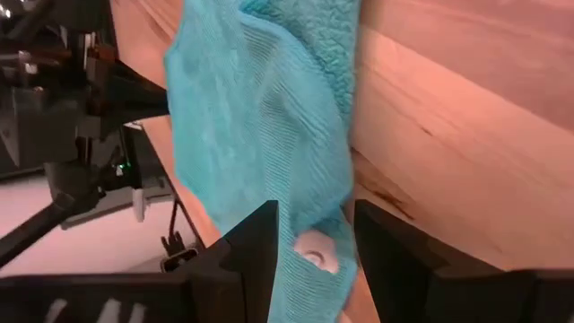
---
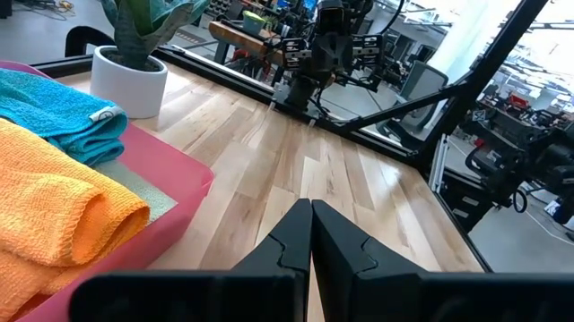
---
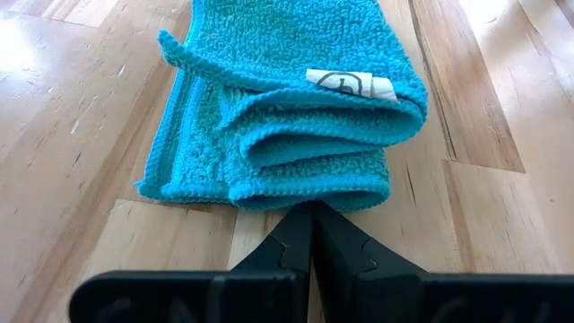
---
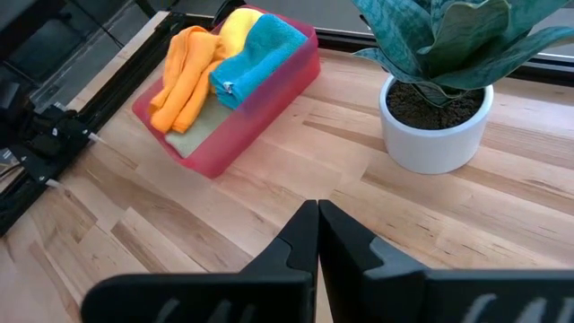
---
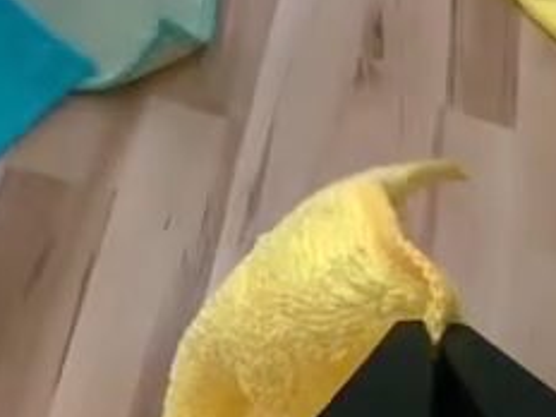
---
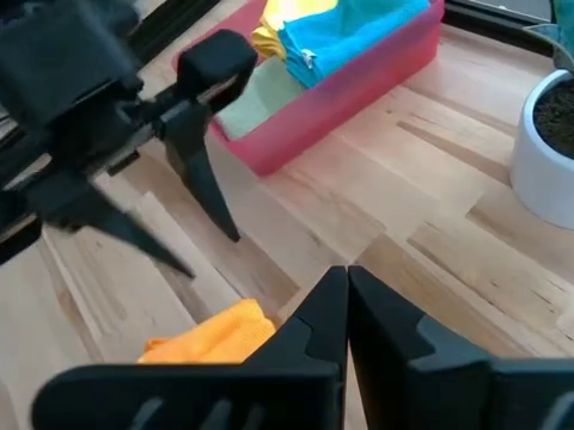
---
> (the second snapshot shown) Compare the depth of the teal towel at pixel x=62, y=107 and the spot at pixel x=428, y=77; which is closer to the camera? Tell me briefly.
Closer: the teal towel at pixel x=62, y=107
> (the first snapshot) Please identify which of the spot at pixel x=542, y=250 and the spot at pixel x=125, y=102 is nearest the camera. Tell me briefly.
Closer: the spot at pixel x=542, y=250
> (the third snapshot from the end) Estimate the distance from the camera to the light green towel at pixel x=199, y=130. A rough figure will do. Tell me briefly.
Somewhere near 0.41 metres.
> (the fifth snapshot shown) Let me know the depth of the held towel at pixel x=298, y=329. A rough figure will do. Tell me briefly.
0.13 metres or so.
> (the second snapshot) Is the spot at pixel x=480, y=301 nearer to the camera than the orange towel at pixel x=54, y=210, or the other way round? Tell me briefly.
The nearer one is the spot at pixel x=480, y=301.
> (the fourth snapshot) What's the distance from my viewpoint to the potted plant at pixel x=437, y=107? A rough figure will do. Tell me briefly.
Close to 0.27 metres.
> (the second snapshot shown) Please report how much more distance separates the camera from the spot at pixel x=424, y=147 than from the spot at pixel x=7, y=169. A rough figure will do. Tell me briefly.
By about 0.59 metres.
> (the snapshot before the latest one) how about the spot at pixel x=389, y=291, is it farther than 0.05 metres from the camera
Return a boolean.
True
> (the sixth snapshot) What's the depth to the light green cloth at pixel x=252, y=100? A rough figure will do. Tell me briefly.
Estimated at 0.41 metres.
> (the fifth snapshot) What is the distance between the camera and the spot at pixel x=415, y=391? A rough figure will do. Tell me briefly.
I'd estimate 0.08 metres.
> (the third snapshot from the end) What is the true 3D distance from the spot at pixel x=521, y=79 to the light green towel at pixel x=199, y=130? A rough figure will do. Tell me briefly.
0.40 metres
